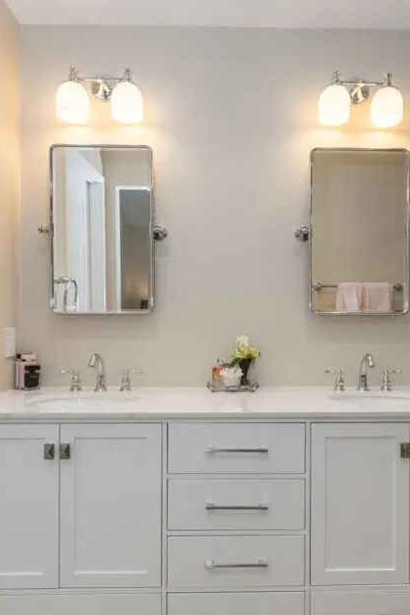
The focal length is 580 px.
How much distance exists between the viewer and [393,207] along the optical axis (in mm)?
2445

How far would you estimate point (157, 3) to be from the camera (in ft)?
7.76

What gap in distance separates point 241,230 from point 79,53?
1.01m

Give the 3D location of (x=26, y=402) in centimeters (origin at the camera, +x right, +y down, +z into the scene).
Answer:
(-63, 34, 209)

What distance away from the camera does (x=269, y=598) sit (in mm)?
1831

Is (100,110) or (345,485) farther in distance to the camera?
(100,110)

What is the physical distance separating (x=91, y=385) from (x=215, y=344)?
21.5 inches

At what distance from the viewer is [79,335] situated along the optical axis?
2.48 metres

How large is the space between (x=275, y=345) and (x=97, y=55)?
1.43 meters

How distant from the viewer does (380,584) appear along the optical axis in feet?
5.99

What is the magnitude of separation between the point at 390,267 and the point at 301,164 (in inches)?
22.7

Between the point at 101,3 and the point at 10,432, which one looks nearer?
the point at 10,432

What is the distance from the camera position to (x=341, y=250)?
96.1 inches

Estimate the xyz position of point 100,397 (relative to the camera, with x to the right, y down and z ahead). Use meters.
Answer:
(-0.41, 0.36, 2.30)

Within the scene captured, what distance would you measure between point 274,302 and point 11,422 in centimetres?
115

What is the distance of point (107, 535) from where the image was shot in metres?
1.85

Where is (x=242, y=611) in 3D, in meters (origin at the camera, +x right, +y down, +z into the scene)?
(0.12, 0.97, 1.83)

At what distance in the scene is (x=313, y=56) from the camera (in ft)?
8.18

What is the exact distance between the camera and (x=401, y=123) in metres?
2.49

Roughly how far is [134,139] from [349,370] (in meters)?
1.33

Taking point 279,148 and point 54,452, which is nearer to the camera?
point 54,452
